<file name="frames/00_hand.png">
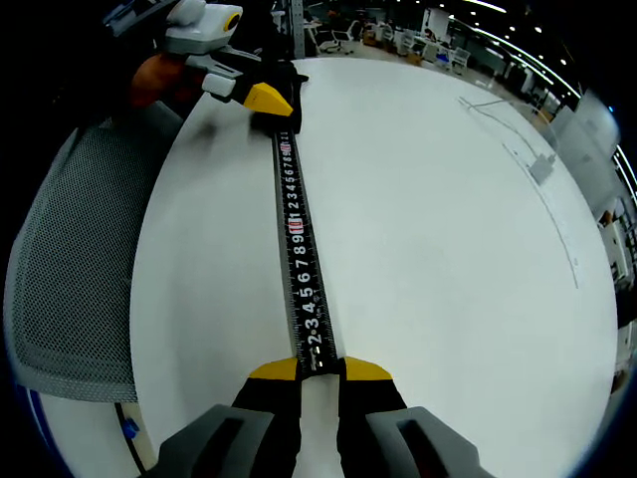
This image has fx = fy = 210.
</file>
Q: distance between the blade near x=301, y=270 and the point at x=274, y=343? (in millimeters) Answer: approx. 52 millimetres
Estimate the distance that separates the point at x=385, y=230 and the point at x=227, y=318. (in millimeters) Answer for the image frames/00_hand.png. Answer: approx. 133 millimetres
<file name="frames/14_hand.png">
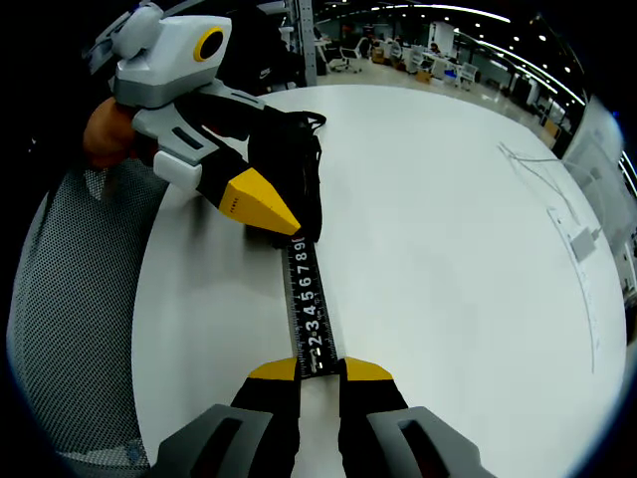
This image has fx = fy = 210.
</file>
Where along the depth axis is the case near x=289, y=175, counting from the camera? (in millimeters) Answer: approx. 135 millimetres
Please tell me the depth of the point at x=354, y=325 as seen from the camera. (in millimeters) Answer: approx. 135 millimetres
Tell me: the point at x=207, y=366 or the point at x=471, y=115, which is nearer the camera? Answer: the point at x=207, y=366
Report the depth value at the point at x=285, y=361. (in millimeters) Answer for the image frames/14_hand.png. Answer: approx. 94 millimetres
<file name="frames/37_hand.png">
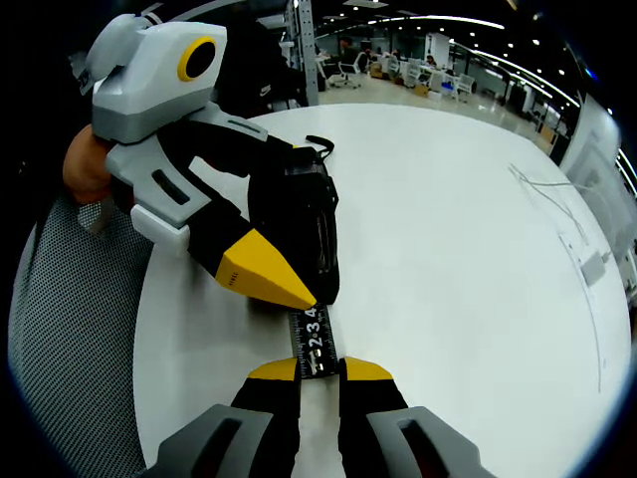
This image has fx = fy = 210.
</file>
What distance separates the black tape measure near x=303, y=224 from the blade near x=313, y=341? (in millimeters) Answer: approx. 64 millimetres
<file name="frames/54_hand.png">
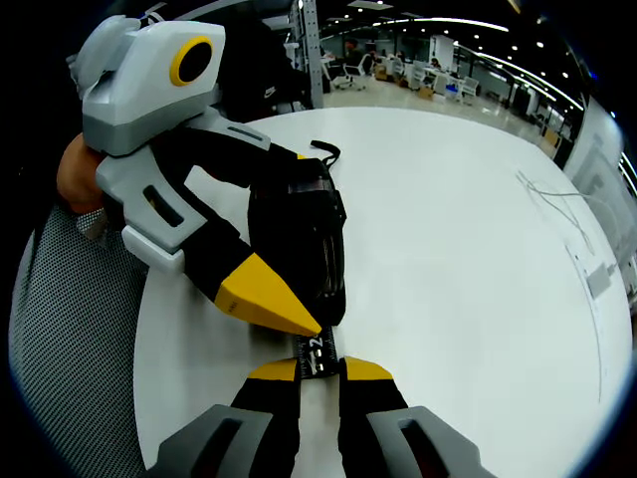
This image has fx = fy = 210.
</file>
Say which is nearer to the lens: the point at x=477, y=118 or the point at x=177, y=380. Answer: the point at x=177, y=380
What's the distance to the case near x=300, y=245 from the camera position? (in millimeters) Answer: approx. 88 millimetres
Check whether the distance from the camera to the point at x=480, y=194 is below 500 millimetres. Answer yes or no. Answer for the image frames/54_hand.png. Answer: yes
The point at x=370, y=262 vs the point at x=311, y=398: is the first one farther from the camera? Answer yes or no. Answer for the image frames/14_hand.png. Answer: yes
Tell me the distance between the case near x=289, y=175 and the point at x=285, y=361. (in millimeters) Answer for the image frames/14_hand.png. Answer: approx. 114 millimetres
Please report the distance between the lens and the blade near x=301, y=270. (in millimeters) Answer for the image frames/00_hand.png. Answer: approx. 136 millimetres
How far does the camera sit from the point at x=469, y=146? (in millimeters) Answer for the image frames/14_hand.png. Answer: approx. 240 millimetres
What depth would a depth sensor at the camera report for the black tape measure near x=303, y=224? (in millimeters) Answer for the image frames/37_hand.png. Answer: approx. 97 millimetres
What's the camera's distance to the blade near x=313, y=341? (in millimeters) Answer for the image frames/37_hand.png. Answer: approx. 110 millimetres
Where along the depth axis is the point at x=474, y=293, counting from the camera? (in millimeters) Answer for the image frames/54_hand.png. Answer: approx. 139 millimetres
